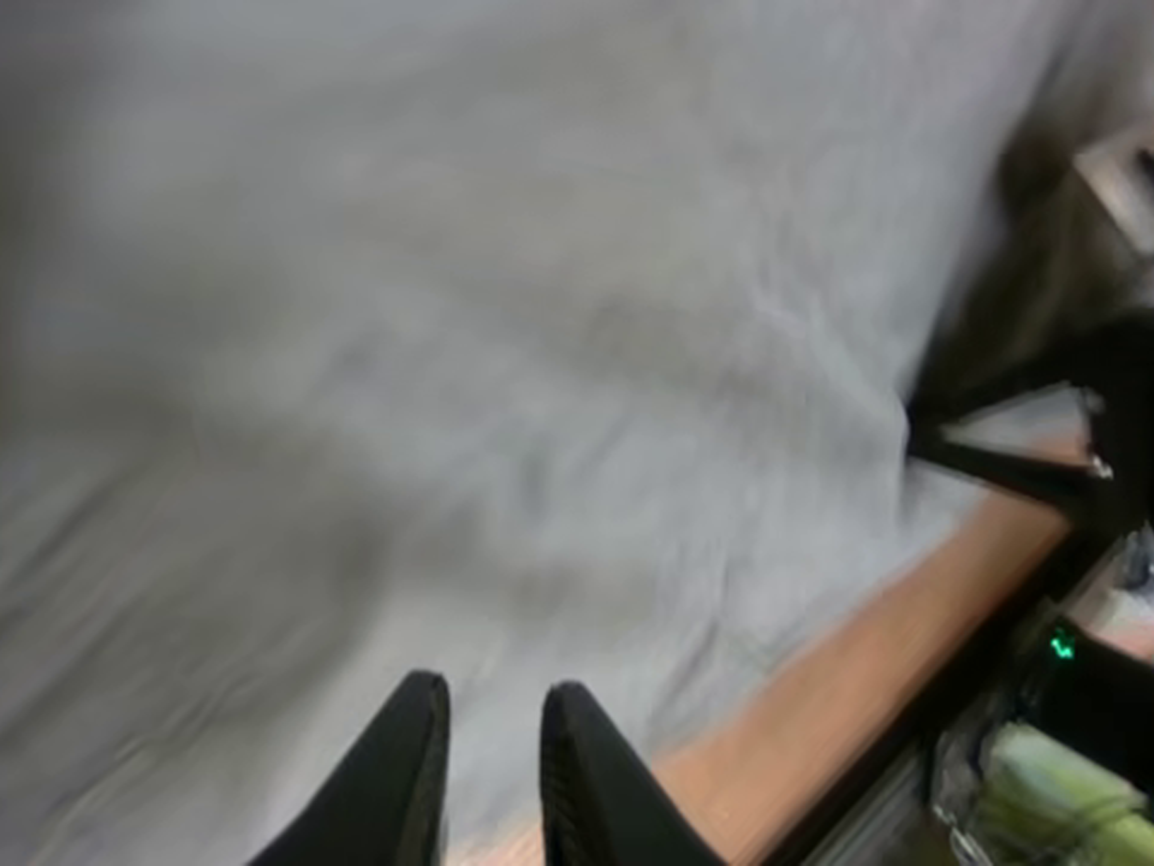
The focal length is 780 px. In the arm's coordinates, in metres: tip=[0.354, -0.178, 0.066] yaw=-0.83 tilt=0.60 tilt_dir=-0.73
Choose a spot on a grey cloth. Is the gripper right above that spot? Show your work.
Grey cloth: pixel (330, 337)
Where the gripper would land: (274, 475)
Gap right in the image ≈ 0.014 m
Gap up in the image ≈ 0.025 m
Image right, in the arm's axes = (cos(yaw), sin(yaw)) = (cos(-0.83), sin(-0.83)) = (0.675, -0.738)
Image up, in the arm's axes = (-sin(yaw), cos(yaw)) = (0.738, 0.675)
Move = gap right × image right + gap up × image up = 0.014 × (0.675, -0.738) + 0.025 × (0.738, 0.675) = (0.028, 0.007) m
New position = tip + move = (0.354, -0.178) + (0.028, 0.007) = (0.382, -0.171) m
Distance to move = √(0.028² + 0.007²) = 0.029 m
Lined up (within 0.02 m)? 0.029 ≥ 0.02, so no
